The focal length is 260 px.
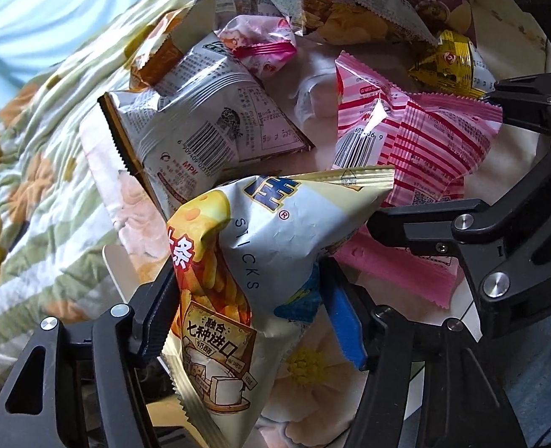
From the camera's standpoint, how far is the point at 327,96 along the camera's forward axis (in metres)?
0.17

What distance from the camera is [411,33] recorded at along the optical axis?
0.436 feet

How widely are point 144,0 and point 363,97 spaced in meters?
1.14

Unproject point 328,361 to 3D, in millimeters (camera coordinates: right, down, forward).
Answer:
(34, 85, 143)

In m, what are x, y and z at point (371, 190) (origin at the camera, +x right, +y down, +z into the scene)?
(0.036, -0.012, 0.093)

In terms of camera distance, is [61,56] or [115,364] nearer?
[115,364]

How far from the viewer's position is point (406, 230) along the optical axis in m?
0.10

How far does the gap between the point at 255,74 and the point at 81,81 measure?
79.3cm

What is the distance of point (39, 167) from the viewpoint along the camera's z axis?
54.4 cm

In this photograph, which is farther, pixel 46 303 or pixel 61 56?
pixel 61 56

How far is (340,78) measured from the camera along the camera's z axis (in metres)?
0.14

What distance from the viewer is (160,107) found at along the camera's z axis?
0.13 m

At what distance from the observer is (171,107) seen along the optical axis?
0.409 ft

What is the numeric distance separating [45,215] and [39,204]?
0.07 metres

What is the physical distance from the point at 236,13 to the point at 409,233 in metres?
0.27

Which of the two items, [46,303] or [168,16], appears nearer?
[168,16]

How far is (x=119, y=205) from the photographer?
0.20 m
